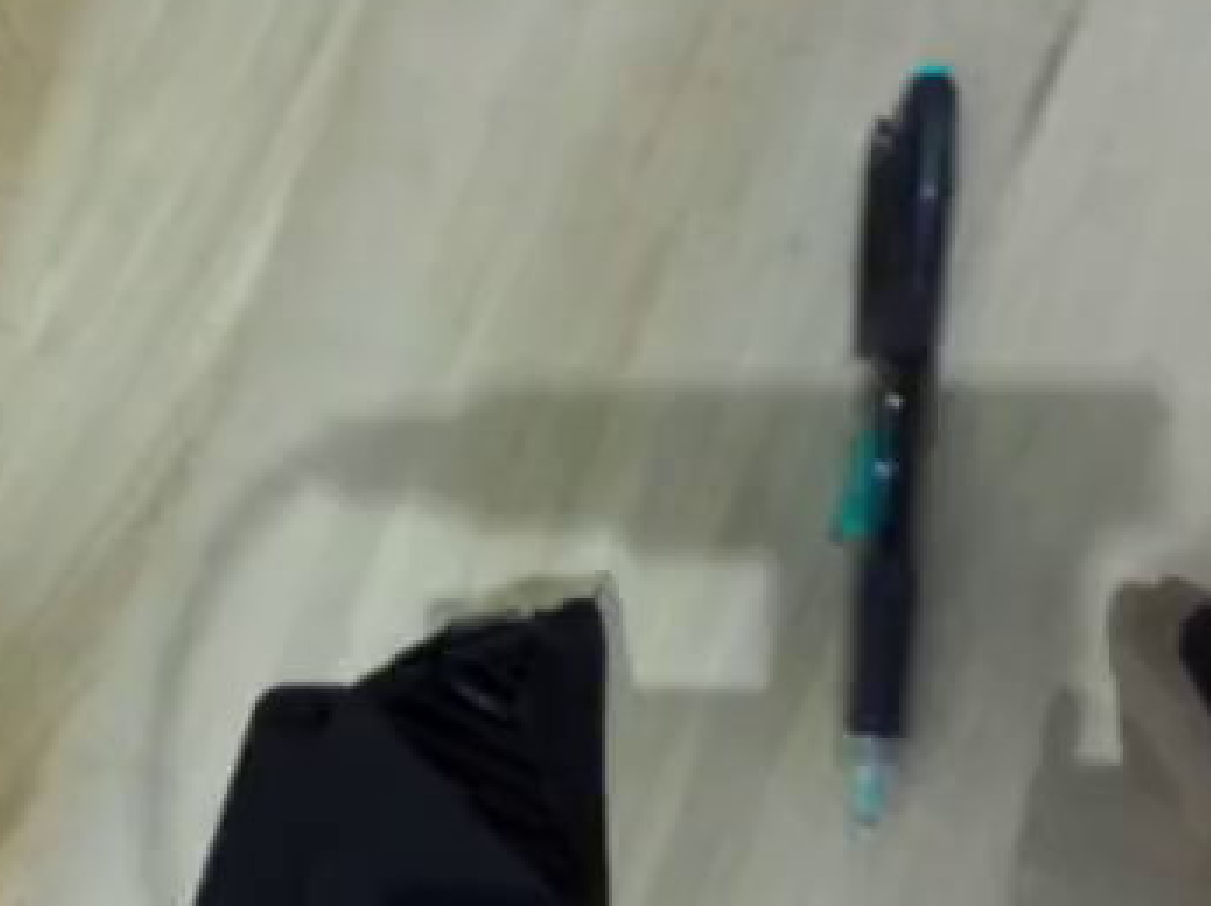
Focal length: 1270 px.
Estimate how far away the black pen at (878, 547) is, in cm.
24.6
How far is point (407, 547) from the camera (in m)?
0.264
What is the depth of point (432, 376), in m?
0.265
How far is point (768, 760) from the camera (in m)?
0.252
